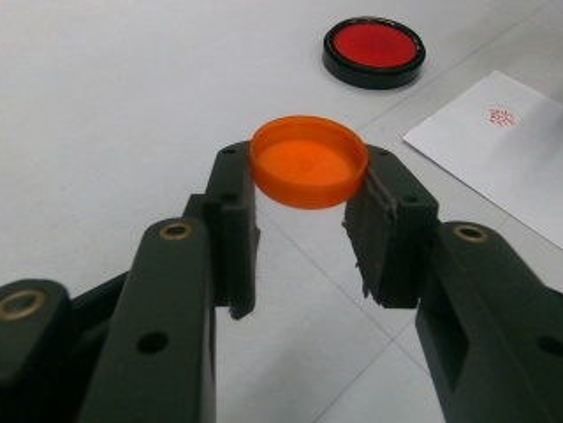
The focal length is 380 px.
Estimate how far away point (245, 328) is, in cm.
15.6
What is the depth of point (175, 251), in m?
0.07
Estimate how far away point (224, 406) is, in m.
0.14
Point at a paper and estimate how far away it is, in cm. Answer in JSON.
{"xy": [539, 168], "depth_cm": 21.2}
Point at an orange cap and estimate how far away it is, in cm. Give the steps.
Pixel: (308, 159)
Edges: (252, 162), (366, 162)
Size in pixels = 366 - 252 = 114 px
Physical size: about 2.5 cm
Distance = focal length * physical size / size in pixels = 380 * 2.5 / 114 = 8.3 cm
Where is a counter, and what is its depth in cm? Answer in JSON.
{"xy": [81, 106], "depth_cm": 23.3}
